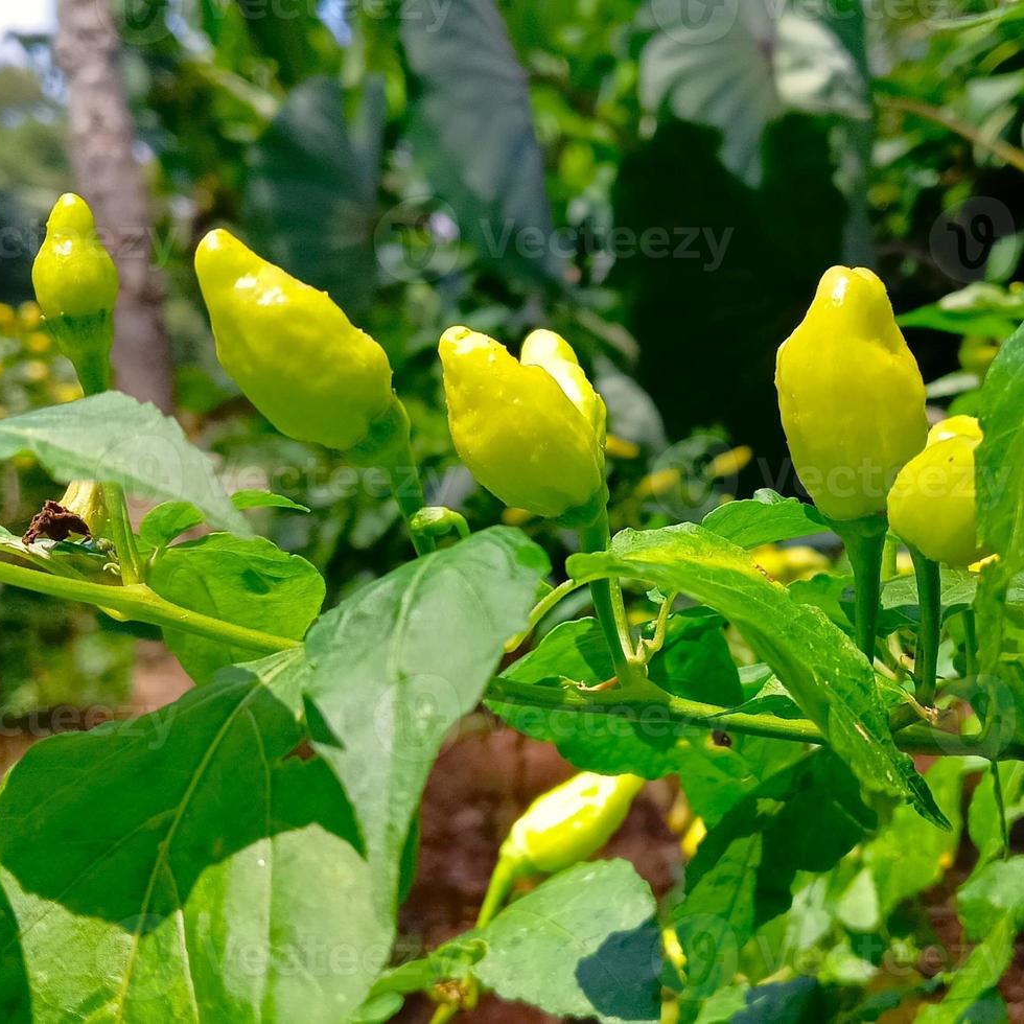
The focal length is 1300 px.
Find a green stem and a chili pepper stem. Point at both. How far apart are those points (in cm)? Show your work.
Green stem: at (810, 732), depth: about 17.5 cm
Chili pepper stem: at (608, 597), depth: about 17.3 cm
Difference in the image plane: about 3.3 cm
Depth difference = 17.5 - 17.3 = 0.2 cm
Distance = sqrt(difference in the image plane^2 + depth difference^2) = sqrt(3.3^2 + 0.2^2) = 3.3 cm
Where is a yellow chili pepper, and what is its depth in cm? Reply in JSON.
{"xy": [850, 395], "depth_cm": 17.0}
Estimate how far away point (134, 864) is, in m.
0.154
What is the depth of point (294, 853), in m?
0.151
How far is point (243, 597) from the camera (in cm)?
19.1
